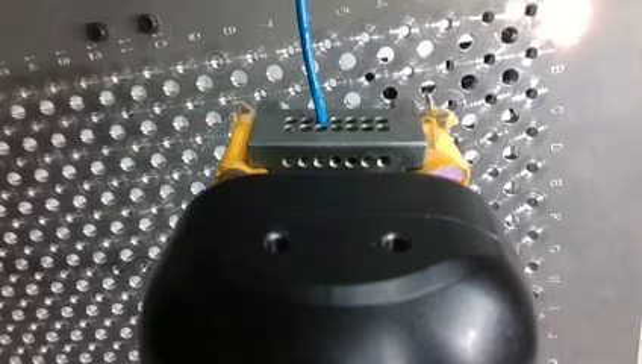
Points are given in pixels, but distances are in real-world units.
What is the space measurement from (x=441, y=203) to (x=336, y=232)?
0.073 ft

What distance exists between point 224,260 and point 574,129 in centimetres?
22.3

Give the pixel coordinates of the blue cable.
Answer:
[309, 62]

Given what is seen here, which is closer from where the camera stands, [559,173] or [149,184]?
[559,173]

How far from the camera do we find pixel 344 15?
0.763 ft

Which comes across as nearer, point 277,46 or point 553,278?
point 277,46

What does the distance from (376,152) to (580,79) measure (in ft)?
0.541

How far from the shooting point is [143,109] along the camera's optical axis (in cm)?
26.4

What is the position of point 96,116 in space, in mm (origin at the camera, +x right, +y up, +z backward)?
(-133, 42, -270)

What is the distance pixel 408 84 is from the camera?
24.0 cm

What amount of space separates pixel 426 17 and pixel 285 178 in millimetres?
168

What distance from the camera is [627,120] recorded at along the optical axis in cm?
23.2

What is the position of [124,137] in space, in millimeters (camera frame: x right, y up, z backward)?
(-116, 29, -271)

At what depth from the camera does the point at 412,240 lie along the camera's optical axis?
7.8 cm

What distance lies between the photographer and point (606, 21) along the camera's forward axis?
21.8 centimetres

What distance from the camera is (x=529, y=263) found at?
0.880ft

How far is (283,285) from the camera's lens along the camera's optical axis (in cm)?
7.1

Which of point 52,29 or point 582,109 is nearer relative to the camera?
point 582,109

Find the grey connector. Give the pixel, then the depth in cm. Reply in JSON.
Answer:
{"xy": [364, 147], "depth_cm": 11.9}
